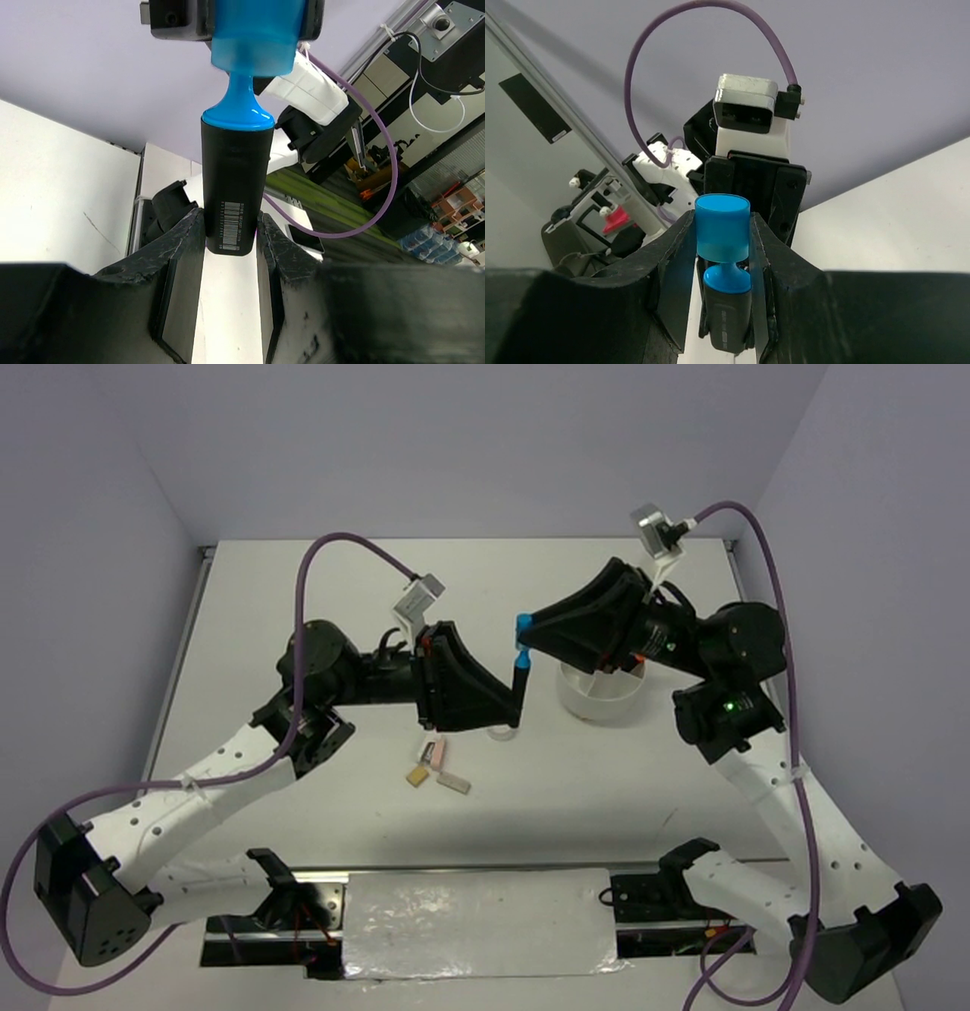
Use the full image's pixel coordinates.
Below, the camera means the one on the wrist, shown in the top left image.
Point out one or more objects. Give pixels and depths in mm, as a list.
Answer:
- blue collar [238,112]: 106 mm

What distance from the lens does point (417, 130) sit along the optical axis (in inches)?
148.32

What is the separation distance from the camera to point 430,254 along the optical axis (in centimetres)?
396.9

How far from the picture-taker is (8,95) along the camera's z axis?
623mm

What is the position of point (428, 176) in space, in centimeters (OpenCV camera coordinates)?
(245.2, -11.2, 388.9)

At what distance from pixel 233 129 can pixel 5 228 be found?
49.3 cm

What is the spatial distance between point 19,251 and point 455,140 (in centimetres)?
436.8

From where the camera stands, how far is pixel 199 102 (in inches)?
27.70

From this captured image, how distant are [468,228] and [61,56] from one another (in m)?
4.856

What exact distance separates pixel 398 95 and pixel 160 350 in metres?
3.483

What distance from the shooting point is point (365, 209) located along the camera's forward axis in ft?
13.558

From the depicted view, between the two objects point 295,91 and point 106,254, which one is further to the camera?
point 106,254

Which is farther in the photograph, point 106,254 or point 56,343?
point 106,254

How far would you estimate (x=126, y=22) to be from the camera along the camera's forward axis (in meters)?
0.563

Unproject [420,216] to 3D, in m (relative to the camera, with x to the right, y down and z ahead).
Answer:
(2.247, 0.411, 3.733)

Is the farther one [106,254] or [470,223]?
[470,223]

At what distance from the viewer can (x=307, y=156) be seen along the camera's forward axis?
482 mm

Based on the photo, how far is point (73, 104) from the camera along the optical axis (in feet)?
2.162
